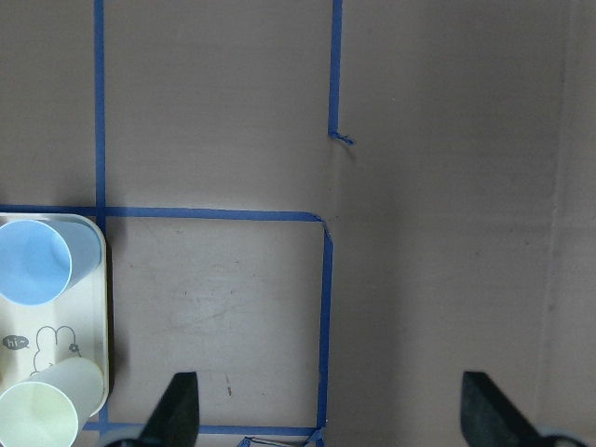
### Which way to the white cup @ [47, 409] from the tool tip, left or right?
Left, no doubt.

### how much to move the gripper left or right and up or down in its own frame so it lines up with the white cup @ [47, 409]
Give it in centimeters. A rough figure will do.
Move 28 cm left and 17 cm down.

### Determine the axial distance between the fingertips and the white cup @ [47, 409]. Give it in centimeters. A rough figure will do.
Close to 27 cm.

